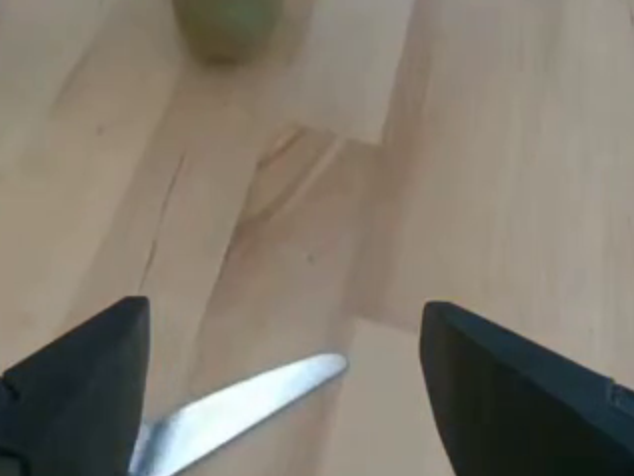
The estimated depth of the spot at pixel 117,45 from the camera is 285 mm.
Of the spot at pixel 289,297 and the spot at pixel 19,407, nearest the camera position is the spot at pixel 19,407.
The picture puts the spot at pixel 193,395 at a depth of 213 mm.
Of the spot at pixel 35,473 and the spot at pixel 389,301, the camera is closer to the spot at pixel 35,473.
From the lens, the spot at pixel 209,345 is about 223 mm away.
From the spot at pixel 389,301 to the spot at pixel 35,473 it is 190 mm.
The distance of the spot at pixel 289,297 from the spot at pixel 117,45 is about 145 mm.
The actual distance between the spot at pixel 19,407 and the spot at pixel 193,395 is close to 153 mm.
